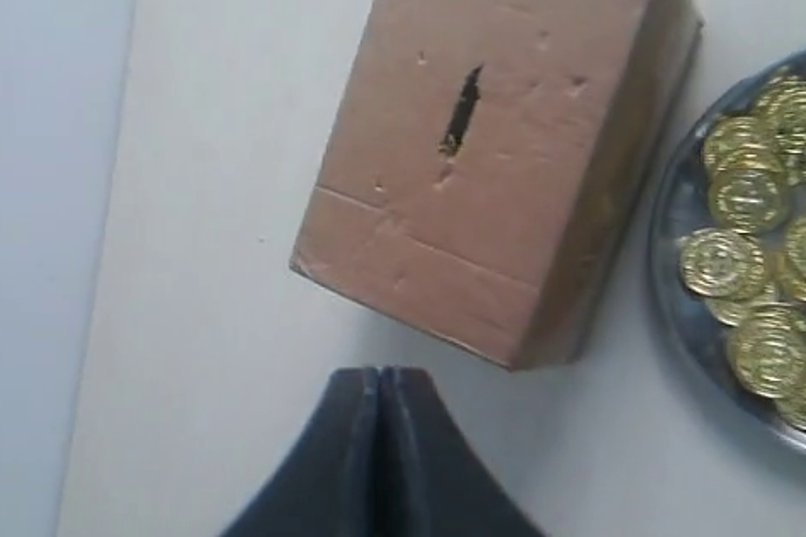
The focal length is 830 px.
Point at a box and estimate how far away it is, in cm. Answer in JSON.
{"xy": [521, 65], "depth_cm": 37.8}
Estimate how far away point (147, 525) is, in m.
0.608
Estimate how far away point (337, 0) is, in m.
0.560
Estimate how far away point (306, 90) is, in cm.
56.7
